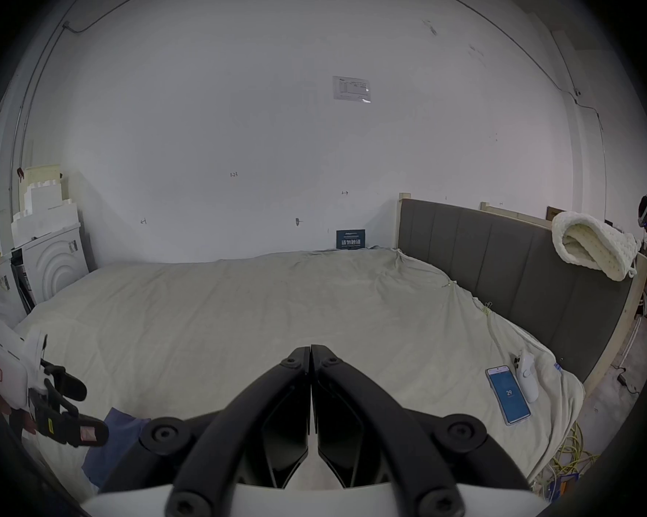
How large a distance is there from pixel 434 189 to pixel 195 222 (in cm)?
150.3

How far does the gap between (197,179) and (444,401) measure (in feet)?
4.43

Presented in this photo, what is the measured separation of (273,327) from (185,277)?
598 millimetres

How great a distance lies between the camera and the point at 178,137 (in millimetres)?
858

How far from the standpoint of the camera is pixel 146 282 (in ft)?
2.45

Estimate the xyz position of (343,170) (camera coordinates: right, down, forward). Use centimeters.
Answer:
(11.3, -49.0, 110.0)

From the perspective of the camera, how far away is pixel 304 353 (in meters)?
0.10

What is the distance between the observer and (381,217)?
1.22 m

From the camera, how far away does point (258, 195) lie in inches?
41.80

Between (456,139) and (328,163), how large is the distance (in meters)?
0.97

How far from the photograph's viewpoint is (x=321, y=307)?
61.8 cm

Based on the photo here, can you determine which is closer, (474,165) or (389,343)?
(389,343)

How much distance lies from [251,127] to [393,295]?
1.07 metres

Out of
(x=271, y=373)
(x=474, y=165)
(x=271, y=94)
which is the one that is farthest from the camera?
(x=474, y=165)

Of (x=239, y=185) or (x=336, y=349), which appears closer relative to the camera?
(x=336, y=349)

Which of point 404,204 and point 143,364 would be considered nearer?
point 143,364

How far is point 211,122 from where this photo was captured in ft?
2.87

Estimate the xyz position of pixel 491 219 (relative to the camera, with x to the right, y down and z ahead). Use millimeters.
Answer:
(535, -122, 519)

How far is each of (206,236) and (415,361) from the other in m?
1.16

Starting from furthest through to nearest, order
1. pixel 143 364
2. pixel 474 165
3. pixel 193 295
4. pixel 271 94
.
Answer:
1. pixel 474 165
2. pixel 271 94
3. pixel 193 295
4. pixel 143 364

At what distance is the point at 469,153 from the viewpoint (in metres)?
1.17

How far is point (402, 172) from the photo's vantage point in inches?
45.27

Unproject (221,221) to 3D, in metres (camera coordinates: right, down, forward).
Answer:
(-0.570, -0.208, 1.064)
